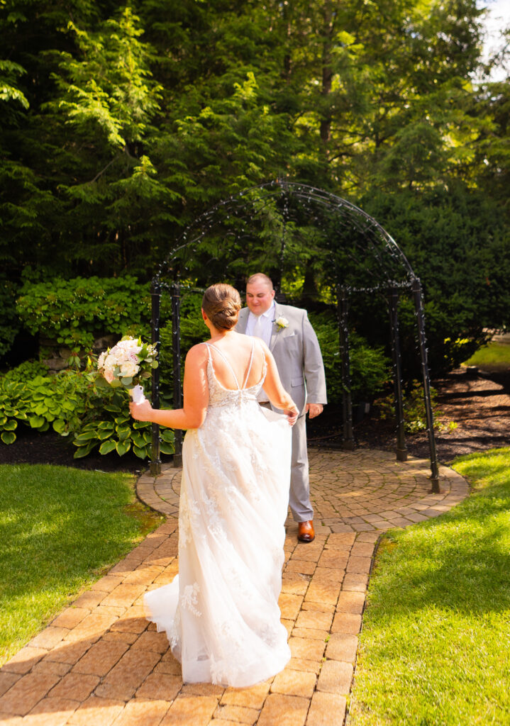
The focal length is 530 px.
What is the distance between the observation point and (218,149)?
9656 mm

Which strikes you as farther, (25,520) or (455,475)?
(455,475)

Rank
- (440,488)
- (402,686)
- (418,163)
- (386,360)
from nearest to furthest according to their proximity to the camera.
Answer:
1. (402,686)
2. (440,488)
3. (386,360)
4. (418,163)

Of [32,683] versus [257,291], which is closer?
[32,683]

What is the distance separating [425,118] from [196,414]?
38.5ft

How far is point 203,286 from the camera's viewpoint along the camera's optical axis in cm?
1080

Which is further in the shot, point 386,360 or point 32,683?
point 386,360

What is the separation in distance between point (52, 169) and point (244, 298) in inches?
177

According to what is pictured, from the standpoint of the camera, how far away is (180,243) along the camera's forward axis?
32.7 ft

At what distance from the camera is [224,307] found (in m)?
2.81

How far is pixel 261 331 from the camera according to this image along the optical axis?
14.9ft

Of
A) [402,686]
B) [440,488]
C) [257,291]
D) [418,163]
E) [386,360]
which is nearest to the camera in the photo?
[402,686]

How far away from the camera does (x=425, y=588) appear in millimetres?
3596

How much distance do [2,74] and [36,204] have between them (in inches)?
90.5

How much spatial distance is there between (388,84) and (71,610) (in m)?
13.6

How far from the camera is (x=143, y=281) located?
1066 cm

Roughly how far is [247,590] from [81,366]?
6.45 m

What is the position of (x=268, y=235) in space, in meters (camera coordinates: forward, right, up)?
(9.30, 0.24, 2.25)

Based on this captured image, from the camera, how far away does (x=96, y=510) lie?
5078mm

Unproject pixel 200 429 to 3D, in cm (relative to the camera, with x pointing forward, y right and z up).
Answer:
(286, -30, -36)

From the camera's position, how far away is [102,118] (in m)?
8.27

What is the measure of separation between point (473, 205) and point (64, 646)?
972 centimetres

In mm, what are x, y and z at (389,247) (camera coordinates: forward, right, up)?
(6031, 1545, 1321)
